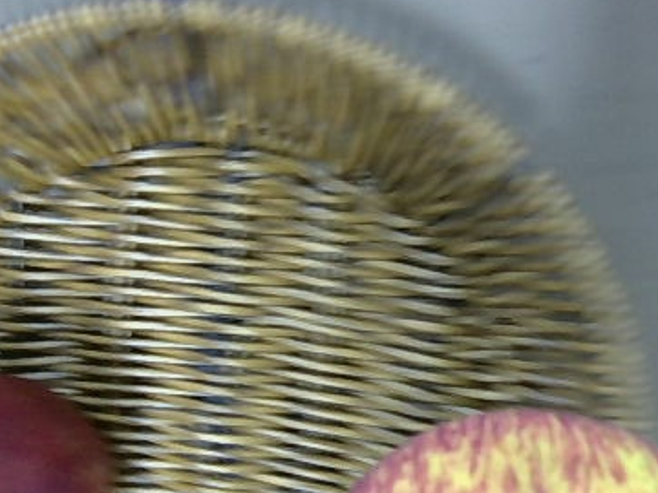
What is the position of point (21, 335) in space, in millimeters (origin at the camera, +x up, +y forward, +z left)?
(-30, 298, 102)

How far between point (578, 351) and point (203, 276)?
123mm

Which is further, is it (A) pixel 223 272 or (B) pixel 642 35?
(A) pixel 223 272

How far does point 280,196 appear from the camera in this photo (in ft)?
0.906

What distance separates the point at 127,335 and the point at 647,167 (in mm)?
179

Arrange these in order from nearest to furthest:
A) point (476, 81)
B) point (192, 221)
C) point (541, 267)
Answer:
point (541, 267), point (476, 81), point (192, 221)

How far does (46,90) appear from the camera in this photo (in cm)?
25.9

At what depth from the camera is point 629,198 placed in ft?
0.858

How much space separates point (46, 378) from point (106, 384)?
2.0 centimetres

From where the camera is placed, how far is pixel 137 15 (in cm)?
23.1

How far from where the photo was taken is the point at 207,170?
278mm

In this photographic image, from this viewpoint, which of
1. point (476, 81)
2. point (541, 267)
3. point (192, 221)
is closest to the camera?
point (541, 267)

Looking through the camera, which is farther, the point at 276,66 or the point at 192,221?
the point at 192,221

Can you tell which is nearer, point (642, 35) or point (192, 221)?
point (642, 35)

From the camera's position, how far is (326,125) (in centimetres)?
25.7

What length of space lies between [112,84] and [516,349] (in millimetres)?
144

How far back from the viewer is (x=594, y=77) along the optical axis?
0.256 metres

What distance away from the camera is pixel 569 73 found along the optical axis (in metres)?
0.257

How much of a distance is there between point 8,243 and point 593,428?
0.730 feet

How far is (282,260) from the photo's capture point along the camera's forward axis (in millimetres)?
281

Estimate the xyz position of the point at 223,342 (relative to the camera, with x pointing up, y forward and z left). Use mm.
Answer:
(-32, 290, 35)

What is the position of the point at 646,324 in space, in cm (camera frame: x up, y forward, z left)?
(-2.5, 26.9, -10.4)
